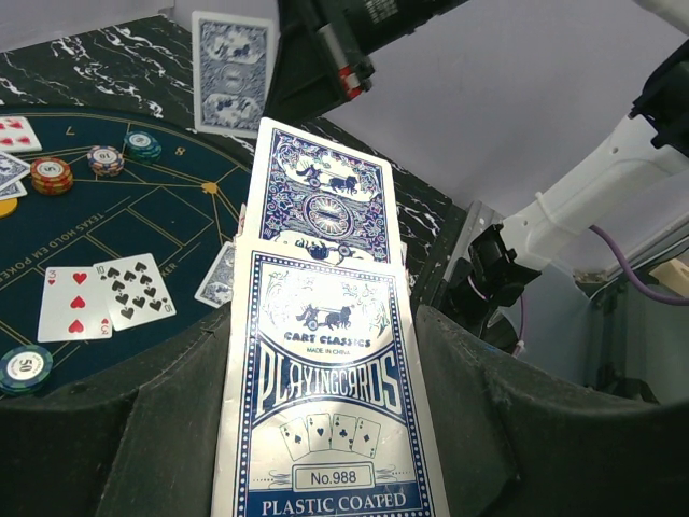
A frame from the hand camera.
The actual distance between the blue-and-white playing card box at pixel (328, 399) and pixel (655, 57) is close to 29 inches.
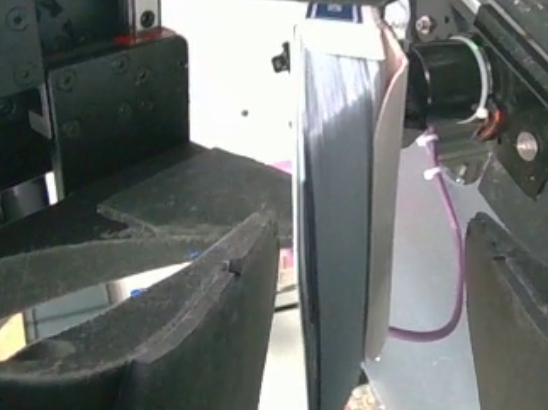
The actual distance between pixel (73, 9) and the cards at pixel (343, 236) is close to 4 inches.
